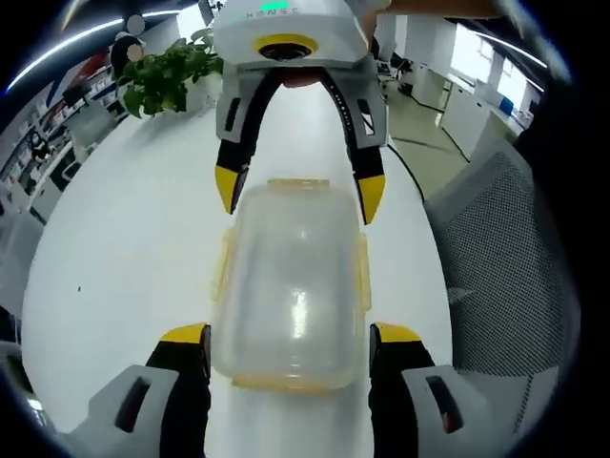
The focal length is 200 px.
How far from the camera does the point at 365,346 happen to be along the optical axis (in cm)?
17.2

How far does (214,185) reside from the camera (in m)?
0.299

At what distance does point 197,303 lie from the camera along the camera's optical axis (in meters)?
0.199

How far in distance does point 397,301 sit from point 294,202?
7.16 inches

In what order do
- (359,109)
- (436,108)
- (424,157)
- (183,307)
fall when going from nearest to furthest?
(359,109) → (183,307) → (424,157) → (436,108)

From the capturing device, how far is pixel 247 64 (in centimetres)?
9.1

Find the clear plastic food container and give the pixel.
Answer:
(292,286)

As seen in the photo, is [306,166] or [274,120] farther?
[274,120]

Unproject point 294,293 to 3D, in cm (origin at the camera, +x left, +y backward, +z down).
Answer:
(0.3, -20.7, 6.6)

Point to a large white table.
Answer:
[124,248]

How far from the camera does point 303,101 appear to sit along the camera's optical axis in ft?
1.551

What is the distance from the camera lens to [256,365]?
6.50 inches

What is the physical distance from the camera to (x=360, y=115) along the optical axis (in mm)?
111

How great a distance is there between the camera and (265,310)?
0.197 m

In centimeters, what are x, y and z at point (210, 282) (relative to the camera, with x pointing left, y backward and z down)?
(10.2, -21.4, 6.0)

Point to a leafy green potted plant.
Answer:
[172, 71]

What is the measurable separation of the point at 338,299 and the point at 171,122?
678mm

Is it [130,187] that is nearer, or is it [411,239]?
[411,239]

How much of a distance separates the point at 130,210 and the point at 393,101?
3.305m

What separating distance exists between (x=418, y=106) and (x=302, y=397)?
3619 mm

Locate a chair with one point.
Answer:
(505, 276)
